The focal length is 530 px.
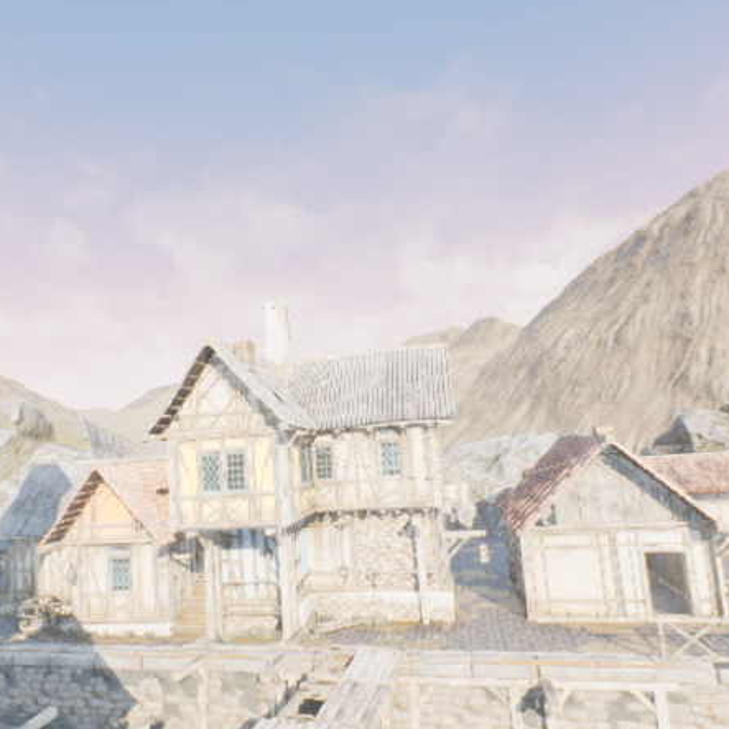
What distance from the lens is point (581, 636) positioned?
16357mm

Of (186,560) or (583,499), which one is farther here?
(186,560)

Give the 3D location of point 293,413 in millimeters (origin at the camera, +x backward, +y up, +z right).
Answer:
(-17369, -1710, -2414)

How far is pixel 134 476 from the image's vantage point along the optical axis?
1961 cm

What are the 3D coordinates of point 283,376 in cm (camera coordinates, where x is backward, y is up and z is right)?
(-2105, -54, -332)

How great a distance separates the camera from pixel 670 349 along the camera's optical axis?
6594 centimetres

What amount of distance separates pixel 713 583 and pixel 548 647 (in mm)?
6020

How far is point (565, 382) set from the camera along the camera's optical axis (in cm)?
7479

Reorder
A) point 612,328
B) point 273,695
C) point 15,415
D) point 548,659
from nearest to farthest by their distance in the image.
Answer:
point 548,659
point 273,695
point 15,415
point 612,328

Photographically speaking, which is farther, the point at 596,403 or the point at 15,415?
the point at 596,403

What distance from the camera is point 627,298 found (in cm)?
8215

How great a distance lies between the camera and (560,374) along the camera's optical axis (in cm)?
7731

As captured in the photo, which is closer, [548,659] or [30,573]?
[548,659]

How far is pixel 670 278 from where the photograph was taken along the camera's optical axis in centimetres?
7756

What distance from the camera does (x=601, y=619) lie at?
17.5 m

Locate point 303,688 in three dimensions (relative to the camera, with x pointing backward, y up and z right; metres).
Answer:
(-13.19, -8.46, -1.61)

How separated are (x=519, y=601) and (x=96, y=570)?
16.0 m

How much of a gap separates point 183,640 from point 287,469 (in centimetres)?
741

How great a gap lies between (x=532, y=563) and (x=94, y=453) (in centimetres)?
3721

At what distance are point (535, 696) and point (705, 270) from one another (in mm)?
74797

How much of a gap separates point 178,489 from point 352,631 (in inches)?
302

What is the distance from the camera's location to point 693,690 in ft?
45.4

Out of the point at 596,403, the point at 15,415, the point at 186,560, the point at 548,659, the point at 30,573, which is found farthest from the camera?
the point at 596,403
